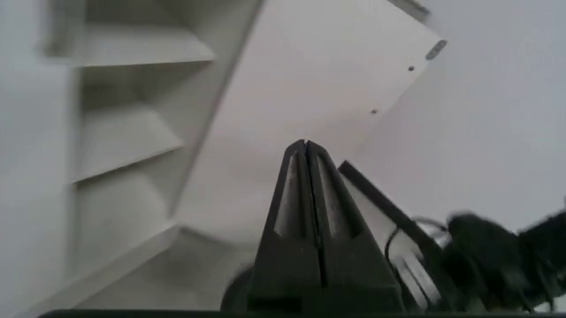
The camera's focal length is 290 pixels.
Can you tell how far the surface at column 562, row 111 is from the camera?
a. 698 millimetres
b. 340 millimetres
a.
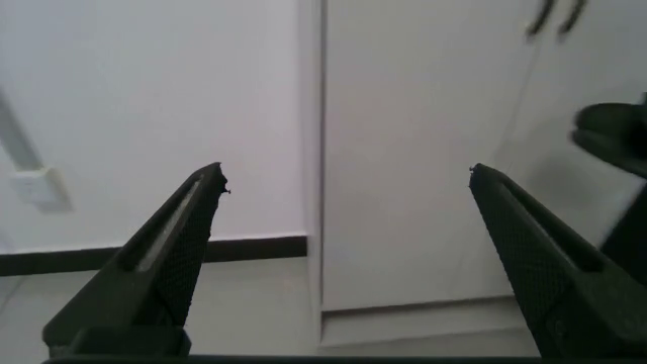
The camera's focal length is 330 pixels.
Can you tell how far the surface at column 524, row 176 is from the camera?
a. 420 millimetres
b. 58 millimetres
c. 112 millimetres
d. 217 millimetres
a.
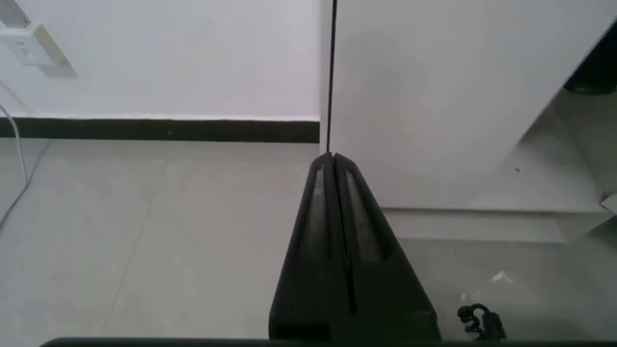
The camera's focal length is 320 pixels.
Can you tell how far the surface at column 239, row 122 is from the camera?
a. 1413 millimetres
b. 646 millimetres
b.
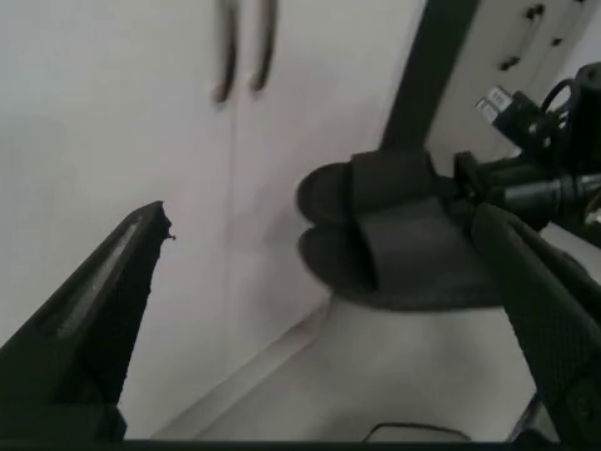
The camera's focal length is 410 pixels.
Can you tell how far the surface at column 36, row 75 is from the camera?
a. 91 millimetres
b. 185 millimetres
b.
